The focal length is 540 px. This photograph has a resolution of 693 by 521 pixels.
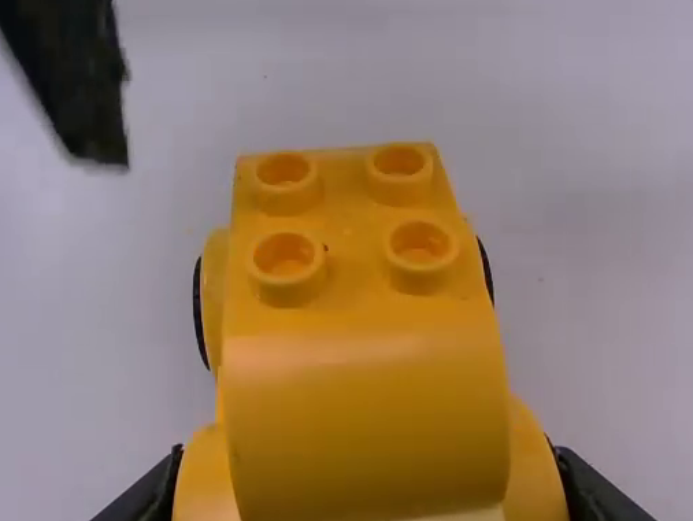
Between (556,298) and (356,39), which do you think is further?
(356,39)

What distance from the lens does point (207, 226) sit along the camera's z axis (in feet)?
0.53

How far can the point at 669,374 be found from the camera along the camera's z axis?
4.68 inches

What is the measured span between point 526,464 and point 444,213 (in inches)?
1.48

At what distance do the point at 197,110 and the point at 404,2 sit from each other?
128 millimetres

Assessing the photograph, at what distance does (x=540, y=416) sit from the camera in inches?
4.48

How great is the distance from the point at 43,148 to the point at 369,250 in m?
0.17

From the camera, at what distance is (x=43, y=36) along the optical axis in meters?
0.06

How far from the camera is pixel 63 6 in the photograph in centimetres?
6.8

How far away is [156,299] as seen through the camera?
0.14 m

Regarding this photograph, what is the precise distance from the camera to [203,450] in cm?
7.7

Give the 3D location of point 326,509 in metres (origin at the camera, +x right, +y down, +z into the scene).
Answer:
(-0.002, 0.031, 0.065)

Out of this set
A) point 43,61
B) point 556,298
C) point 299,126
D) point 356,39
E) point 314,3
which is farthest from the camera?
point 314,3

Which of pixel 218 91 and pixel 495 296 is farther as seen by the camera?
pixel 218 91

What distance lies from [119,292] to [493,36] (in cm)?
19.2

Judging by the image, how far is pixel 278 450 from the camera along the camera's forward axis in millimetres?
63

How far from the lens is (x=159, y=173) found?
0.18m

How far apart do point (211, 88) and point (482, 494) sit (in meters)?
0.19

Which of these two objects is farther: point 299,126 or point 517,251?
point 299,126

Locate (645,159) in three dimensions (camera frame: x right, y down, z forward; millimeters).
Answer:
(99, -33, 175)

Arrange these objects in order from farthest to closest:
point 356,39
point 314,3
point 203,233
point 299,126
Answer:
point 314,3, point 356,39, point 299,126, point 203,233

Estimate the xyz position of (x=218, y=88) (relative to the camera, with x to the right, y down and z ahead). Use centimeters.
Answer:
(-5.0, -6.8, 21.7)

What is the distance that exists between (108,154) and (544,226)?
12.0 centimetres
